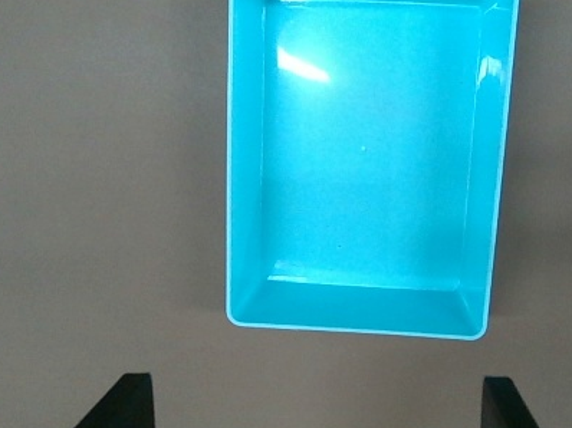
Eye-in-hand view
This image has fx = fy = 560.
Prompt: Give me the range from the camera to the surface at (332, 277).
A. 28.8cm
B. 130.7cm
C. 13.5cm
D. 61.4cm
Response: D

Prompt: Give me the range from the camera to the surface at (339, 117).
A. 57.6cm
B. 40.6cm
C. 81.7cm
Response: A

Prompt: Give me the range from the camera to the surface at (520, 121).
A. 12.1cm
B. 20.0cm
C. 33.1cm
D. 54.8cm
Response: D

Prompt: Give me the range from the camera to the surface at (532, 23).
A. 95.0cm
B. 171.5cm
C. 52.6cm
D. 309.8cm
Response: C

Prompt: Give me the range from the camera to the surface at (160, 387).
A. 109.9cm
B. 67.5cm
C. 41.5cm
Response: B

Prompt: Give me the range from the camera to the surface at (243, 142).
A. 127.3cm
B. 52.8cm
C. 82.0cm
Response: B

